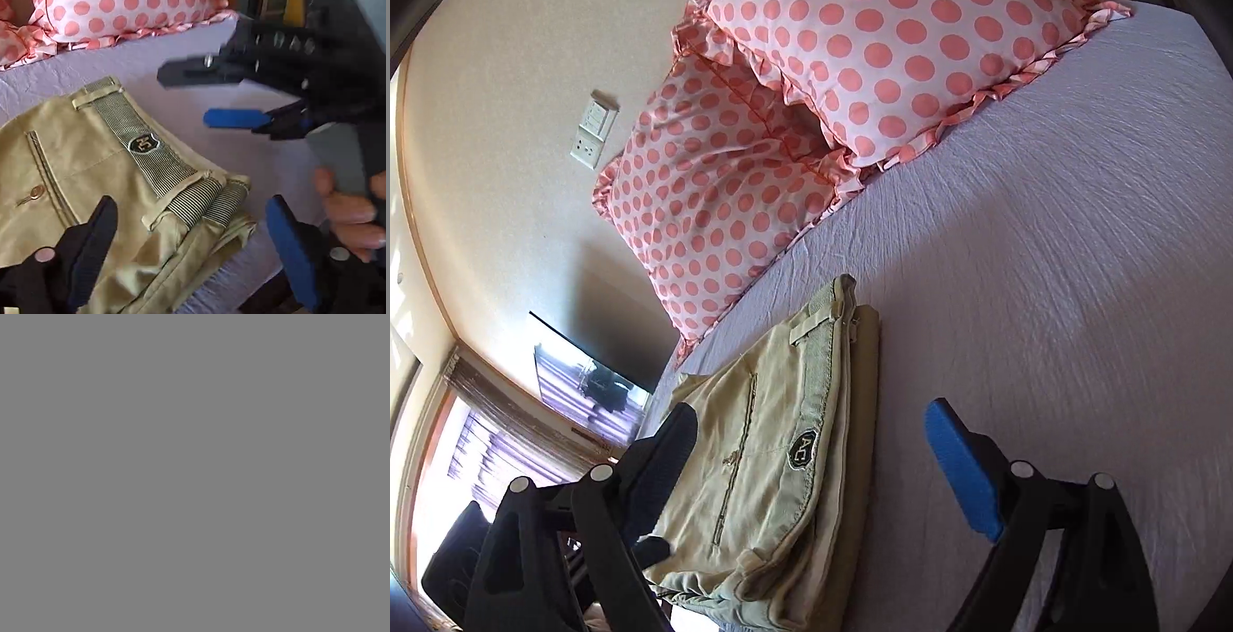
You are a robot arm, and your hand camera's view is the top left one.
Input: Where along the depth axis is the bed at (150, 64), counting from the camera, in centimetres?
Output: 38.1 centimetres
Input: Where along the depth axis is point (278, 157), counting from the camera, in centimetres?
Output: 25.0 centimetres
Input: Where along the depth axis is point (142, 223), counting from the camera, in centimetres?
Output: 16.4 centimetres
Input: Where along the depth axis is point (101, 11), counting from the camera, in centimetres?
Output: 40.1 centimetres
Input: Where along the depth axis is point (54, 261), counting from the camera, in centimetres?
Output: 7.2 centimetres
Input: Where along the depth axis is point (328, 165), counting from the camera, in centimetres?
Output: 15.2 centimetres
